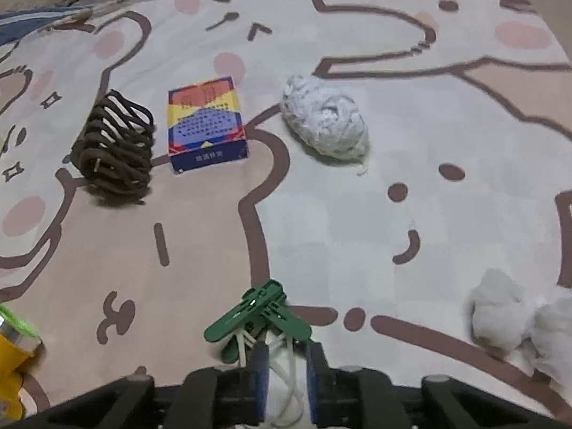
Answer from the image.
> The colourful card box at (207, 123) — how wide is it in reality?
roughly 5.9 centimeters
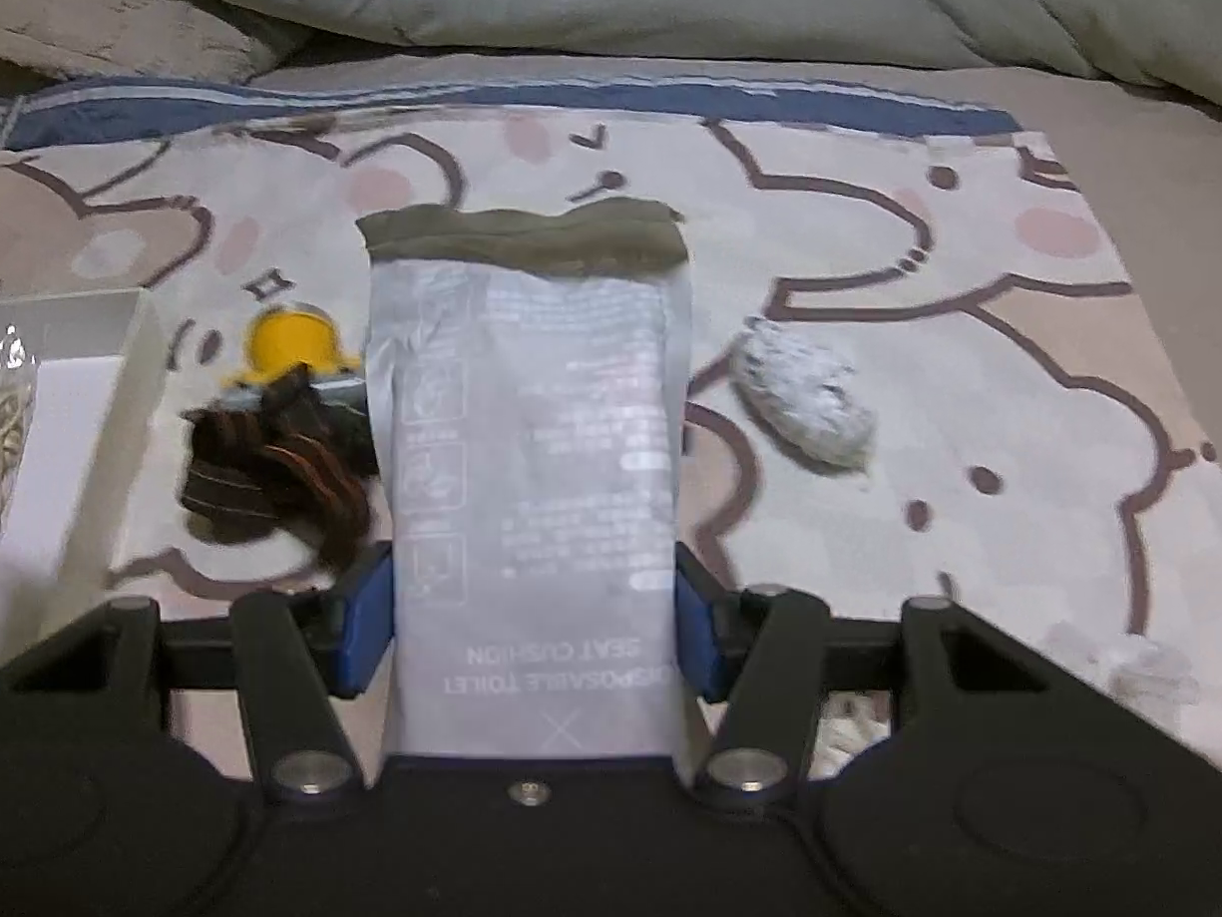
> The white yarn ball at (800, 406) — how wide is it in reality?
roughly 4.6 centimeters
